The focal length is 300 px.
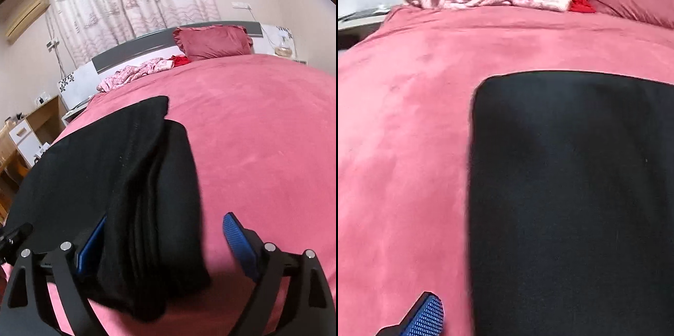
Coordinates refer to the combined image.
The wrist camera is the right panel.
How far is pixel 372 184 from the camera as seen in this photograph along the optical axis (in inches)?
8.48

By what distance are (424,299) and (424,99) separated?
0.26 m

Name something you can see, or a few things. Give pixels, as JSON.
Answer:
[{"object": "black pants", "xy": [614, 229]}]

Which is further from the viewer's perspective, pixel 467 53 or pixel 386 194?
pixel 467 53

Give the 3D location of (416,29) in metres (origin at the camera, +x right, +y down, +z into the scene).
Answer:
(-0.242, -0.357, 0.701)

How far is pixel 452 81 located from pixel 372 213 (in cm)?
23.1

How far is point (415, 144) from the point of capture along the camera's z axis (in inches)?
10.08

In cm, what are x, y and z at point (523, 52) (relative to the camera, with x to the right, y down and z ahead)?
(2.5, -20.2, 50.5)

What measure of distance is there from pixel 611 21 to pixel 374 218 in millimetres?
1208

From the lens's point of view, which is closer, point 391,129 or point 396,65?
point 391,129

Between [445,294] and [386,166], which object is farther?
[386,166]

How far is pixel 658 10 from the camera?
4.546 ft

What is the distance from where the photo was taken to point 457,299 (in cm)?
14.4

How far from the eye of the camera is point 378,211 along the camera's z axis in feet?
0.63

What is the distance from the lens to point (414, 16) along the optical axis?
3.160 ft

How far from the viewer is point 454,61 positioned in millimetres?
449

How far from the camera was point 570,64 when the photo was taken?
46.3 cm

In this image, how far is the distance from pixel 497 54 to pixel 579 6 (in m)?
1.02
